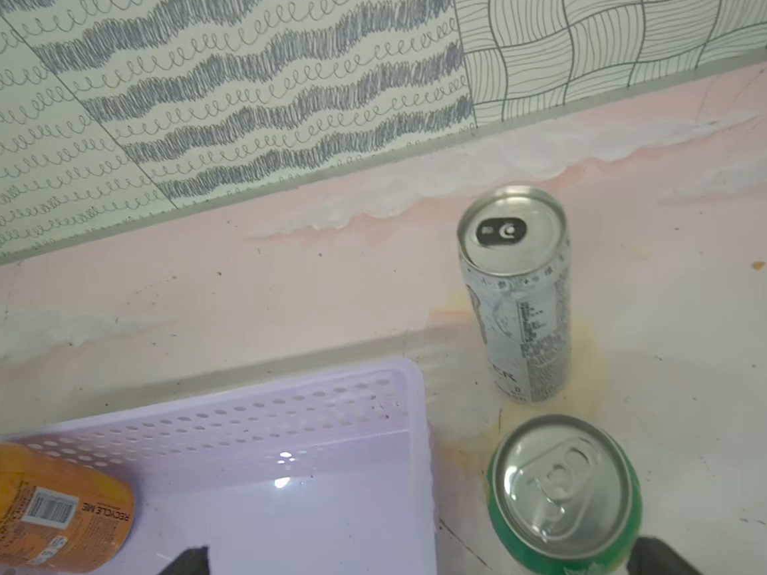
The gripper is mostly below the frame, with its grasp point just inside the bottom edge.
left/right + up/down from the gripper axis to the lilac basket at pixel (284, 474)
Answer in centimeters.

10.6 left / 17.1 down

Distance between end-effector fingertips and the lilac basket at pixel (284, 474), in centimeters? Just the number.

27.9

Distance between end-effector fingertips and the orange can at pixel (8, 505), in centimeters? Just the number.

31.5

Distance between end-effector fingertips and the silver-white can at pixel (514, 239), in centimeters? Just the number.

15.6

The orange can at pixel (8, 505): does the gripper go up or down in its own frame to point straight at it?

down

